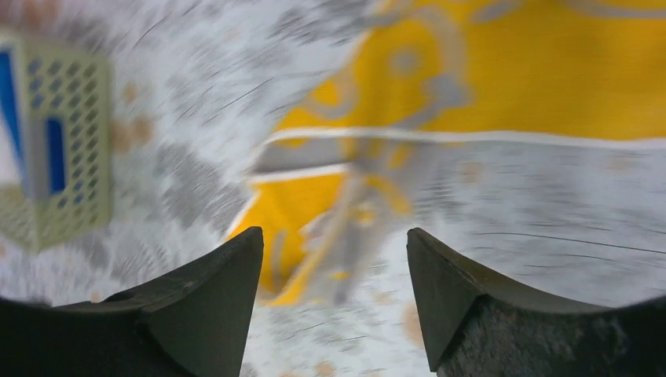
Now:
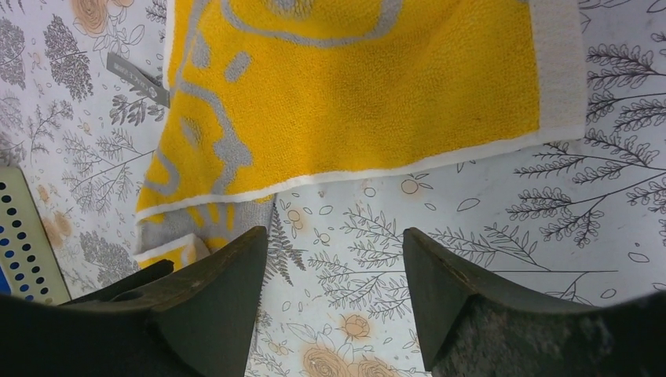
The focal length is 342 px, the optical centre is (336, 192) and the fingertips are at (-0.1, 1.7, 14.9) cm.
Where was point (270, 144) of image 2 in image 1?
[505, 90]
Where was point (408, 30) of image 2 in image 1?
out of view
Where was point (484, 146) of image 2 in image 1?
out of view
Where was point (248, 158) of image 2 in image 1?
[468, 99]
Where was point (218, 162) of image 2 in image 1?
[422, 98]
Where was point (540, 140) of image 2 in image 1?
out of view
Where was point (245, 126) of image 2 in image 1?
[484, 67]
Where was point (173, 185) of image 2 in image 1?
[344, 110]
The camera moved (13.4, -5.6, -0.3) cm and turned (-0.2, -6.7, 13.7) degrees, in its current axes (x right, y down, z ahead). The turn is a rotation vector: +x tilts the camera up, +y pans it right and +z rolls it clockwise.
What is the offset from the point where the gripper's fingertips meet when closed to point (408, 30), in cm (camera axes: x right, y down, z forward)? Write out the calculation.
In image 1: out of view, so can't triangulate
Depth ≈ 14.3 cm
Right of the camera = (x - centre x) × depth / focal length = (408 - 336) × 14.3 / 342 = 3.0 cm
Down from the camera = (y - centre y) × depth / focal length = (30 - 192) × 14.3 / 342 = -6.8 cm
Offset = (right, down, depth) - fingertips = (3.0, -6.8, 14.3) - (-0.1, 1.7, 14.9) = (3.1, -8.5, -0.6) cm
Between the fingers? no
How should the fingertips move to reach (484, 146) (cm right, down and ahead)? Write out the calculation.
In image 1: out of view, so can't triangulate
Depth ≈ 15.0 cm
Right of the camera = (x - centre x) × depth / focal length = (484 - 336) × 15.0 / 342 = 6.5 cm
Down from the camera = (y - centre y) × depth / focal length = (146 - 192) × 15.0 / 342 = -2.0 cm
Offset = (right, down, depth) - fingertips = (6.5, -2.0, 15.0) - (-0.1, 1.7, 14.9) = (6.6, -3.7, 0.1) cm
Between the fingers? no
